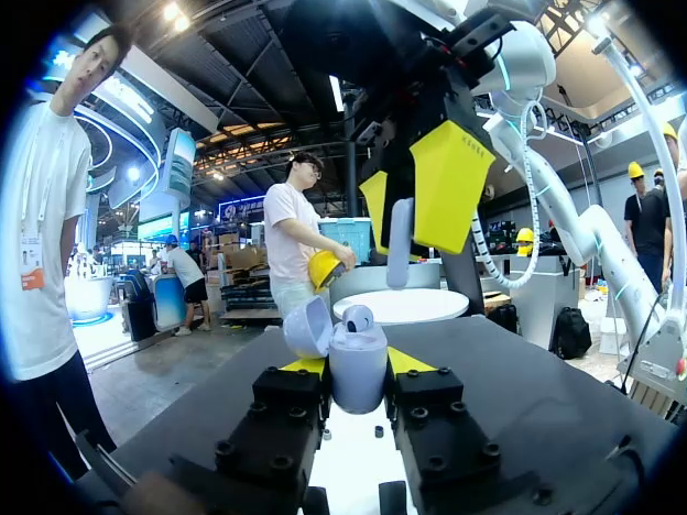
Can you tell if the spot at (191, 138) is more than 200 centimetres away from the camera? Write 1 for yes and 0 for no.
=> 1
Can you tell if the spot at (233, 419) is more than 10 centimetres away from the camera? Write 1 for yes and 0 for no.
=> 1
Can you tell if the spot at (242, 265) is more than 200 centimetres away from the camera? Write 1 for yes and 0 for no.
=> 1
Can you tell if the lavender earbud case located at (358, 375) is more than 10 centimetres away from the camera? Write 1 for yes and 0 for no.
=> 0
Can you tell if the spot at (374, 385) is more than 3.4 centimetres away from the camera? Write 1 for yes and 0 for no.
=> 1
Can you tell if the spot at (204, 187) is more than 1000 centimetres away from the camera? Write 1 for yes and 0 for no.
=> 0
